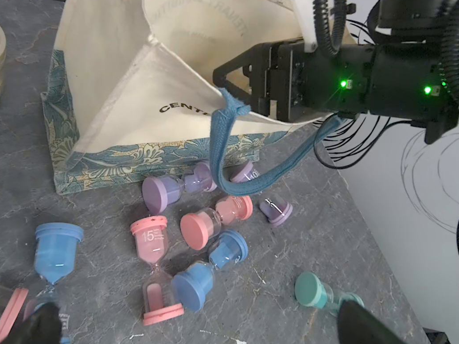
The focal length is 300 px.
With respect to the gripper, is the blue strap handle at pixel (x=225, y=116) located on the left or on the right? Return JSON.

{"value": "right"}

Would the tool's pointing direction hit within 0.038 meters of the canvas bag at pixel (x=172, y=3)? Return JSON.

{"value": false}

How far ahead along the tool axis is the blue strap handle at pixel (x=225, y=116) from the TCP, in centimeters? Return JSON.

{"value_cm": 14.6}

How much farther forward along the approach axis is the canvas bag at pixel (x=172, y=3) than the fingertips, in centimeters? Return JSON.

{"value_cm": 30.1}

